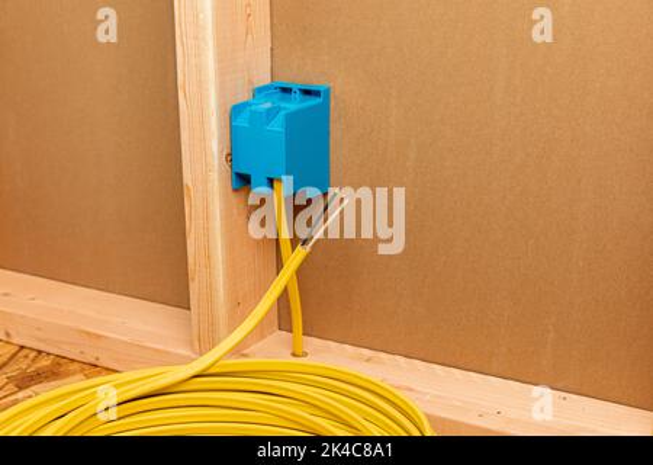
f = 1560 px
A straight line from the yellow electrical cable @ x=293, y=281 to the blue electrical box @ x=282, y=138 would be sixteen centimetres long.
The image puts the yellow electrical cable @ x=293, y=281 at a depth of one hundred fifty-three centimetres.
